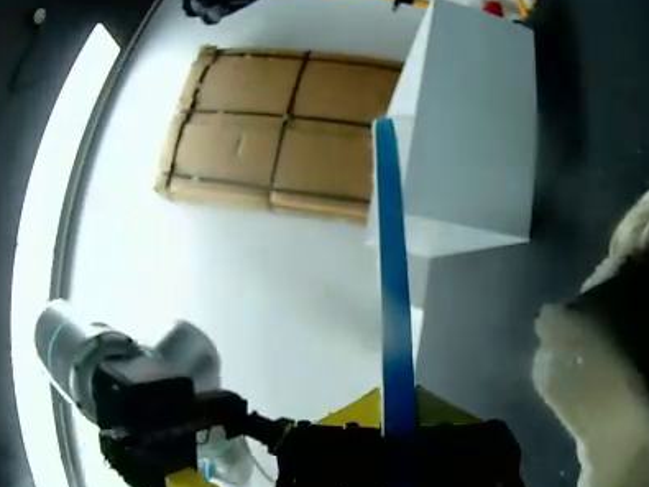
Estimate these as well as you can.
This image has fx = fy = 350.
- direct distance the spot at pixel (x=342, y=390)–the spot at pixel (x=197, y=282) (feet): 2.7
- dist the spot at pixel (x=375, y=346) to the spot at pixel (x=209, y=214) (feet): 3.2
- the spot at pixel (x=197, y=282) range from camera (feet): 5.2
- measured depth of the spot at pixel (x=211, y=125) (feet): 5.1
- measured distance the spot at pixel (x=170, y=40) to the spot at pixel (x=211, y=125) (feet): 2.9
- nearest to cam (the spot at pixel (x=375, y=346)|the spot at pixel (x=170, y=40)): spot at pixel (x=375, y=346)
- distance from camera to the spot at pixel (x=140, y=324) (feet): 5.1
